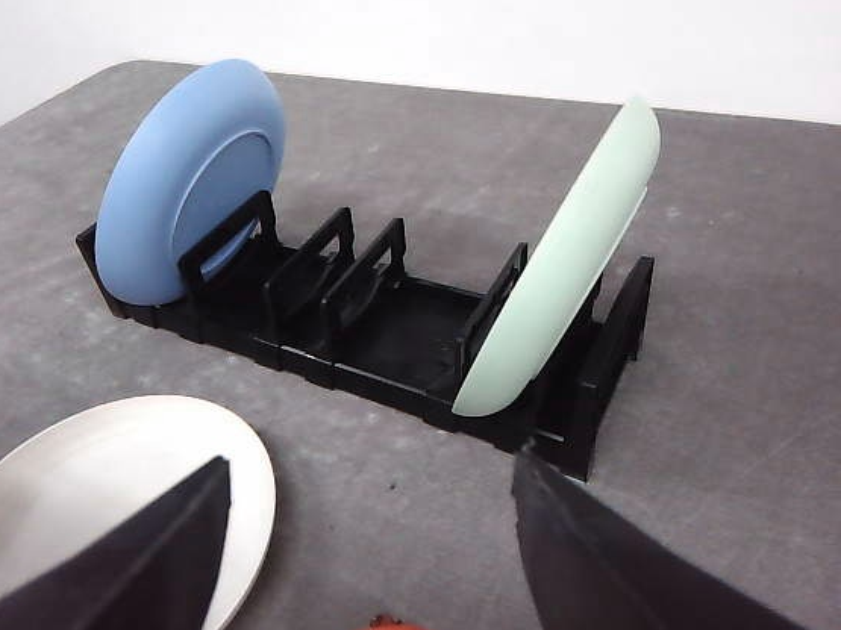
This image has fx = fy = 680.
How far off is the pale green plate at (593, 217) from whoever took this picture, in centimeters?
Around 29.7 centimeters.
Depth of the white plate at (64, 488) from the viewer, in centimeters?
It's roughly 44.4 centimeters from the lens.
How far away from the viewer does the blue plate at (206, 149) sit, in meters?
Depth: 0.437 meters.
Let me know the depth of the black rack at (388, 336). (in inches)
Roughly 19.6 inches.
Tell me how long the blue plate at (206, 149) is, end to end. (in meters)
About 0.172 meters, I think.
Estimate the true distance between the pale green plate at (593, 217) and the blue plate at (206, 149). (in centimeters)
About 25.3 centimeters, straight-line.
